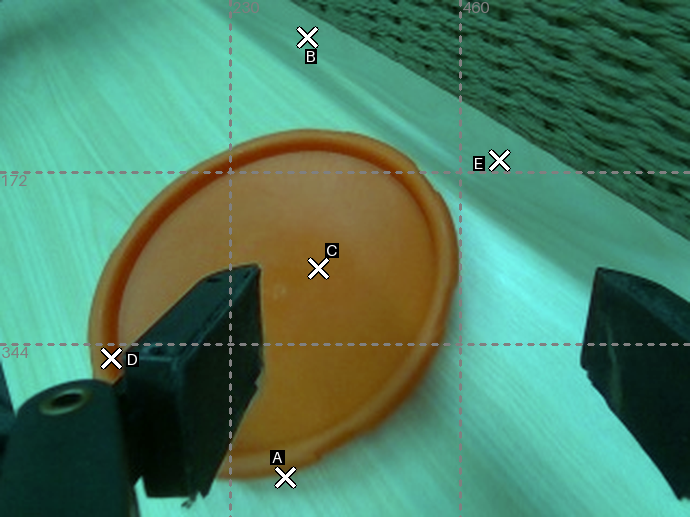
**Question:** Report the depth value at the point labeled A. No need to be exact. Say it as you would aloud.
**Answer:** Seventeen centimetres

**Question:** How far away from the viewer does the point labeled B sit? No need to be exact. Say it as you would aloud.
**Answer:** Thirty centimetres

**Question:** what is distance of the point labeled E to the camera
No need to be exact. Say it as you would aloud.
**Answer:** Twenty-one centimetres

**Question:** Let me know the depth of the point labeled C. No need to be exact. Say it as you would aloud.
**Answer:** Twenty centimetres

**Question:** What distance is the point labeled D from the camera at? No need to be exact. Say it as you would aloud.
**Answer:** Nineteen centimetres

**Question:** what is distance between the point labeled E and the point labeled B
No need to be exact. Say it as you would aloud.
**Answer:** Sixteen centimetres

